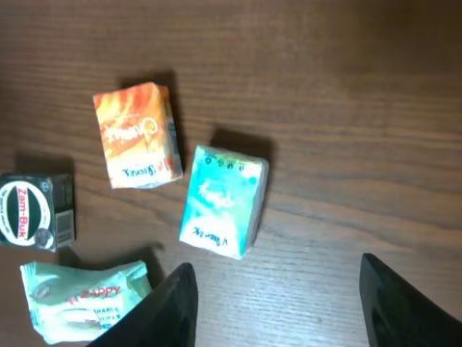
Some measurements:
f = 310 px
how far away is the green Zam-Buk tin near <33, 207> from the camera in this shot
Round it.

Estimated at 26 cm.

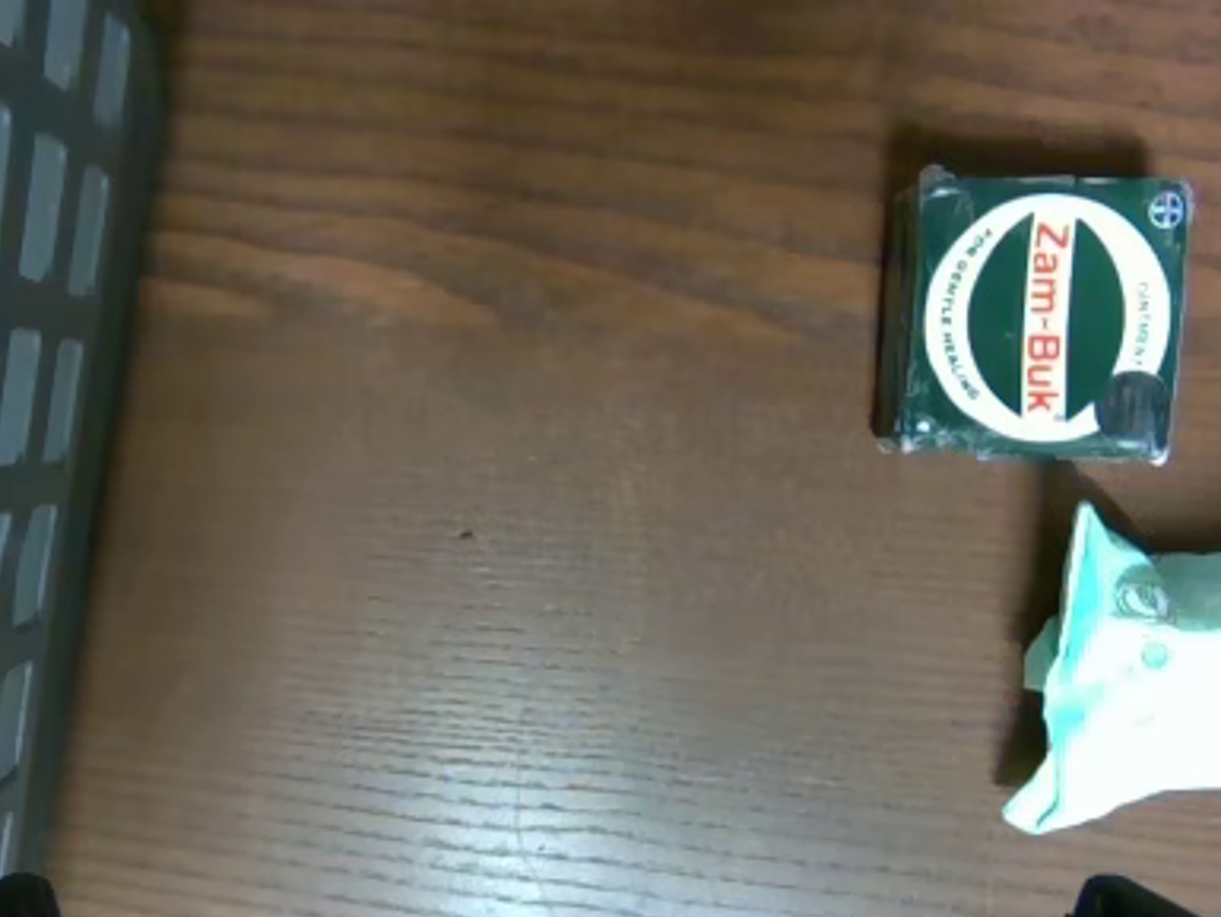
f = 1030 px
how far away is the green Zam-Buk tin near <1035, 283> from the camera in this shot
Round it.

Estimated at 23 cm.

